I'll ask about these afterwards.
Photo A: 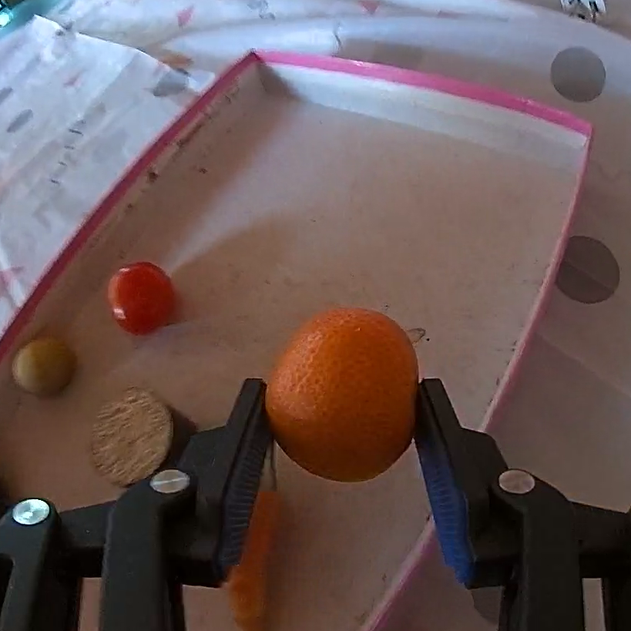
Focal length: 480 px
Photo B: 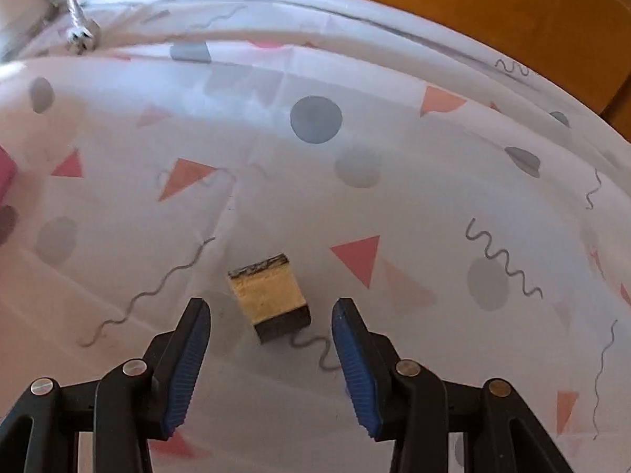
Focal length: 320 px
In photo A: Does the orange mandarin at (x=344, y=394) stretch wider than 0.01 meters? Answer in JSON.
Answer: {"estimate": true}
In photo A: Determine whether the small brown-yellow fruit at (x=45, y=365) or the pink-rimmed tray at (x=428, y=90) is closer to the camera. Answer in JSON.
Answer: {"estimate": "small brown-yellow fruit"}
